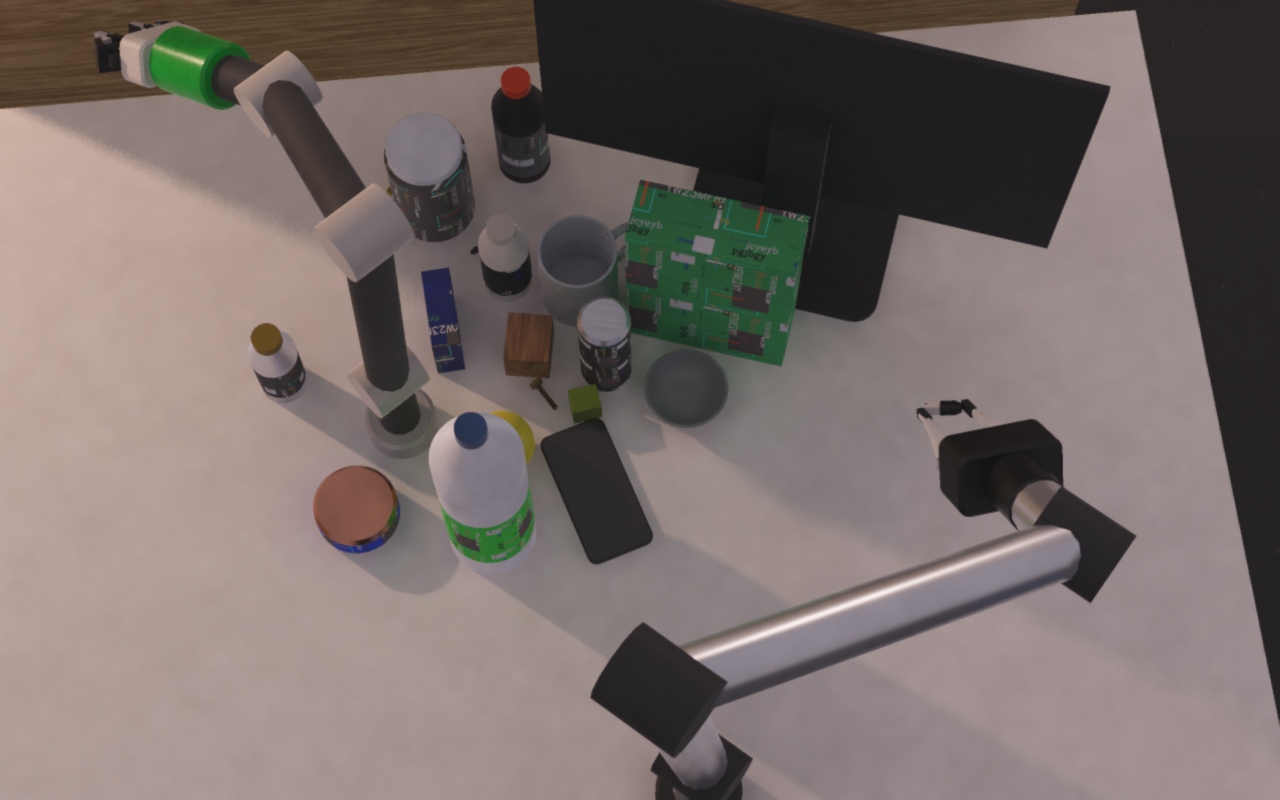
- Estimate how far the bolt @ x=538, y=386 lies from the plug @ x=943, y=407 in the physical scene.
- around 0.49 m
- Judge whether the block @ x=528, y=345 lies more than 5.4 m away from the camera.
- no
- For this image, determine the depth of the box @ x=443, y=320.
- around 2.27 m
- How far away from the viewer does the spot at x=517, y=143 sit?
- around 2.32 m
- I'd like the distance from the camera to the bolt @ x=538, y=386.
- around 2.32 m
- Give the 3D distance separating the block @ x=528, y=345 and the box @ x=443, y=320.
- around 0.09 m
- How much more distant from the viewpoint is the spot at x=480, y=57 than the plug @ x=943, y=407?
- around 0.77 m
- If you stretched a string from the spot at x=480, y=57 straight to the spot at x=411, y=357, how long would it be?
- around 0.72 m
